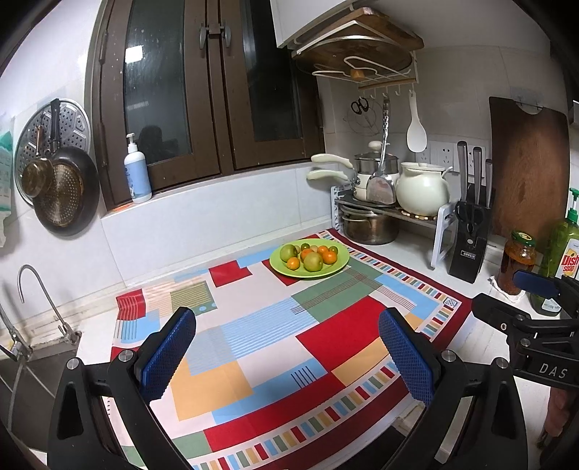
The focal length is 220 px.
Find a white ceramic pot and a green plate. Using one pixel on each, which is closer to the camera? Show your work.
White ceramic pot: at (421, 186), depth ≈ 45.7 cm
Green plate: at (278, 265), depth ≈ 59.1 cm
Depths: 45.7 < 59.1
Closer to the camera: white ceramic pot
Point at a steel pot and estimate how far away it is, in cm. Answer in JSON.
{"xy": [366, 227], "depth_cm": 65.2}
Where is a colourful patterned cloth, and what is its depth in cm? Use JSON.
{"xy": [286, 371], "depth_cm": 30.9}
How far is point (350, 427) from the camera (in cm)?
20.6
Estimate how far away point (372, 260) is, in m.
0.585
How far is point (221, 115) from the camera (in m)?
0.560
